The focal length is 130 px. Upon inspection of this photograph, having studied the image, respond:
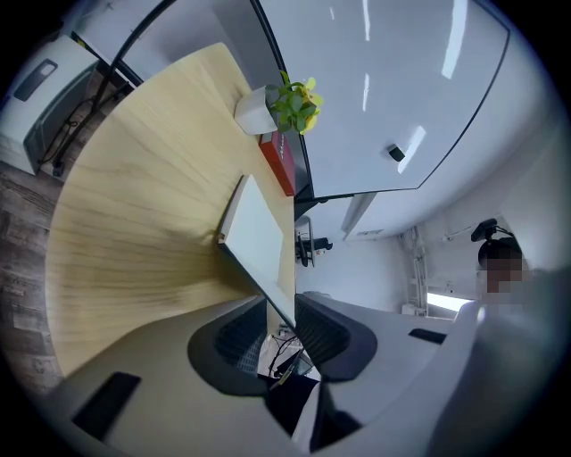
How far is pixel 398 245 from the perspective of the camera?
10.344 feet

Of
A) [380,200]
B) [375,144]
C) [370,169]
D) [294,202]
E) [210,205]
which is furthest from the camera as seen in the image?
[380,200]

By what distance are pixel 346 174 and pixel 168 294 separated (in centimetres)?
90.1

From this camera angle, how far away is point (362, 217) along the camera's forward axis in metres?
1.733

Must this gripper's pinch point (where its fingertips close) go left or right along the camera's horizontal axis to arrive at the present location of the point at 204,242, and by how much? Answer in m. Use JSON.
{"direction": "left", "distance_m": 0.104}

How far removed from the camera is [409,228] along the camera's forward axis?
2247mm

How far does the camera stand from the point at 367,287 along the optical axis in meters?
3.013

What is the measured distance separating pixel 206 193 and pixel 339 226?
98.67 inches

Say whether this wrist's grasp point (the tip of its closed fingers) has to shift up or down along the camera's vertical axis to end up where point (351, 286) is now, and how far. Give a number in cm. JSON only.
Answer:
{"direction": "down", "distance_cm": 145.8}

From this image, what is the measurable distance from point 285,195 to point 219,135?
1.274 ft

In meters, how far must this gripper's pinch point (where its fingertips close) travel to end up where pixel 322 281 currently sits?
3.610

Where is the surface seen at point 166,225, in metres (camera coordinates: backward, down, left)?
(-0.102, -0.002, 0.110)

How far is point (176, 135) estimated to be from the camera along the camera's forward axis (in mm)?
103

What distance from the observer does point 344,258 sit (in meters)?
3.375

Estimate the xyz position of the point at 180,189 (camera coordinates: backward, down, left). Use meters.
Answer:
(-0.118, -0.040, 0.108)

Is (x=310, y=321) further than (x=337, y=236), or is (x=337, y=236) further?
(x=337, y=236)

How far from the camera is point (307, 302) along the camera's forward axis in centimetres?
9.2

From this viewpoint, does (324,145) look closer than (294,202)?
Yes

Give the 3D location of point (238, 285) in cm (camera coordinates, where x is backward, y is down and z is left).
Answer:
(-20.7, 9.5, 7.6)

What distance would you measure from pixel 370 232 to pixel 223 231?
2937mm

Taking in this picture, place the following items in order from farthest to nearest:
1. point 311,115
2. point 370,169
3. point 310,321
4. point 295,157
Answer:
point 295,157
point 370,169
point 311,115
point 310,321

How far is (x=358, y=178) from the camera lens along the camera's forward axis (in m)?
0.768

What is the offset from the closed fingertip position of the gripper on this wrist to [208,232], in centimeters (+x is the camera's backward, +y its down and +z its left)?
(-4.4, -4.8, 10.2)

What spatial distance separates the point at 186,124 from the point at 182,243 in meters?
0.136

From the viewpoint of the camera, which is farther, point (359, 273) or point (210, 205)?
point (359, 273)

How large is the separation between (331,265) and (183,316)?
12.130 ft

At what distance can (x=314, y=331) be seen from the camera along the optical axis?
79mm
